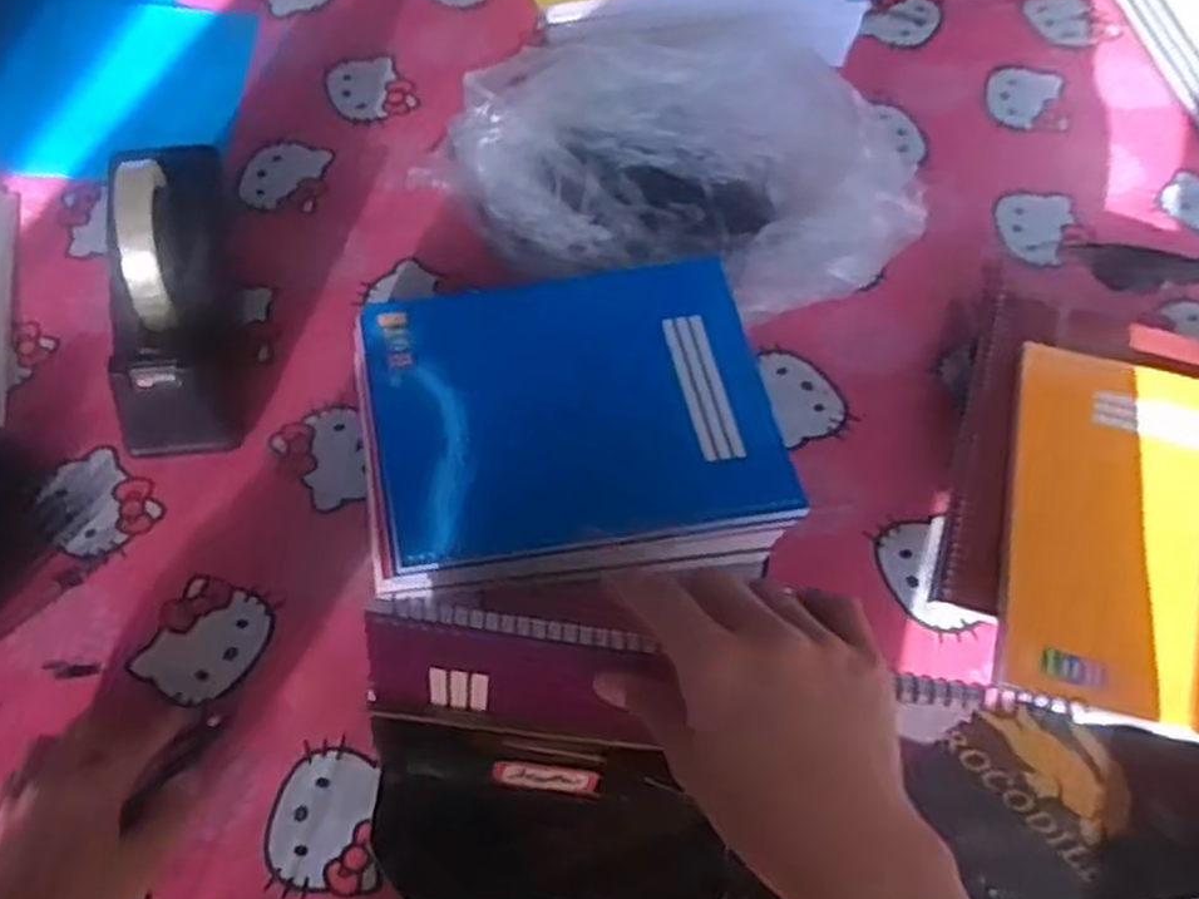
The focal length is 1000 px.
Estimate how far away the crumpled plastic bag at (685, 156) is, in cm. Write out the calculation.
Opposite edges: (450, 122), (926, 218)
True size ≈ 35.8 cm
Size in pixels = √((926 - 450)² + (218 - 122)²) = 486 px
Distance from the camera = focal length · true size / size in pixels = 1000 · 35.8 / 486 = 73.7 cm
